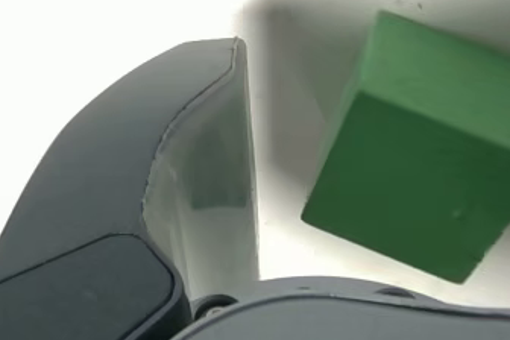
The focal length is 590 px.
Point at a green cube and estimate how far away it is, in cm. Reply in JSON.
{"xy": [434, 146], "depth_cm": 11.7}
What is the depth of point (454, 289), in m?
0.190
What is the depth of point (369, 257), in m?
0.194
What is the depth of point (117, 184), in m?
0.082
